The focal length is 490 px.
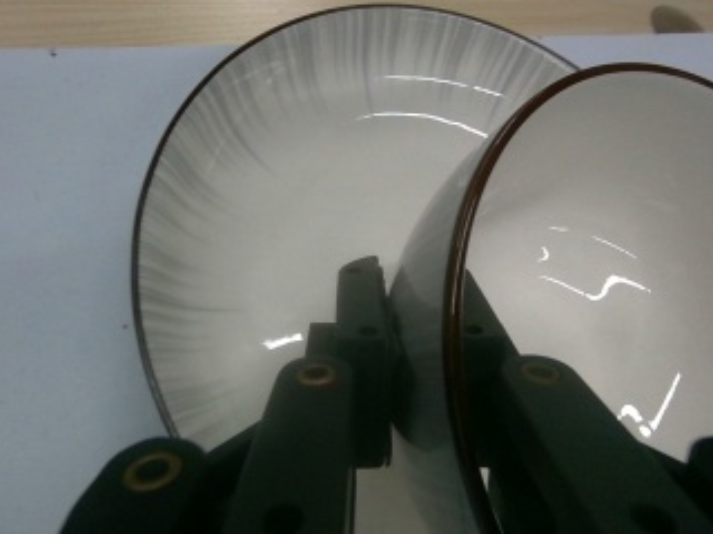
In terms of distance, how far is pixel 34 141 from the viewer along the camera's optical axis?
137 mm

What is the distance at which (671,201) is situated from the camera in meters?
0.14

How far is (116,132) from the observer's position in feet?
0.47

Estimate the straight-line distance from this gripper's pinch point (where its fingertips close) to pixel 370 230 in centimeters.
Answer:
4.9

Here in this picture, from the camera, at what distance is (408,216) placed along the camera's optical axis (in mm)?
165

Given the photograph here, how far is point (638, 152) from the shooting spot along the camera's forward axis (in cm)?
13.0

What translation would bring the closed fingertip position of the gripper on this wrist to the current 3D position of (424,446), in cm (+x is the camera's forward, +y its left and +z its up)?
(-3.5, -0.2, -2.2)

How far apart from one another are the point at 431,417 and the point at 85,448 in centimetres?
8.8

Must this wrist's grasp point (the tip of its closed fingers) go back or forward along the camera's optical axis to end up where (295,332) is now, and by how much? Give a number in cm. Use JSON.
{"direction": "forward", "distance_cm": 2.4}

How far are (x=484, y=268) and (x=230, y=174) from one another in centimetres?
8.5

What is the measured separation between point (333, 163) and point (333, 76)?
2.8 cm

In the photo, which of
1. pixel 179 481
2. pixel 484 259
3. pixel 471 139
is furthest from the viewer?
pixel 471 139

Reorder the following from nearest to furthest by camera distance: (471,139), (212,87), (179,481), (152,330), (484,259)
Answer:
(179,481) < (152,330) < (212,87) < (484,259) < (471,139)

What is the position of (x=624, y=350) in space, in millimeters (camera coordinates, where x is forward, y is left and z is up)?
(163, -91, -28)

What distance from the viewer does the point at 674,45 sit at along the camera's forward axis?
0.26 m

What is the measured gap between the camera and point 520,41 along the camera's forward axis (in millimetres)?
168

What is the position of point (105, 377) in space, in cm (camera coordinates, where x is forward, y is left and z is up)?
(12.1, 6.3, -2.8)

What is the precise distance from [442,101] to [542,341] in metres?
0.09

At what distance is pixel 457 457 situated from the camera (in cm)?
6.9

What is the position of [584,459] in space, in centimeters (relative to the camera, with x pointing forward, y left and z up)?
(5.4, -2.6, -2.2)

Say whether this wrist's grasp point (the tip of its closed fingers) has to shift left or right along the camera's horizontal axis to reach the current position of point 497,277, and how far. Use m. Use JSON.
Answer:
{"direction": "right", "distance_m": 0.038}

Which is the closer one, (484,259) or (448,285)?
(448,285)

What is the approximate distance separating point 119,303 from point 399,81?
0.12 m

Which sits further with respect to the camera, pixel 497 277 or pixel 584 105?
pixel 497 277

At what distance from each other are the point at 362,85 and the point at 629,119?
0.08 meters

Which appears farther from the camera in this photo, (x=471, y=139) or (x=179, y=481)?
(x=471, y=139)

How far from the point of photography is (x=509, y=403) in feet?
0.22
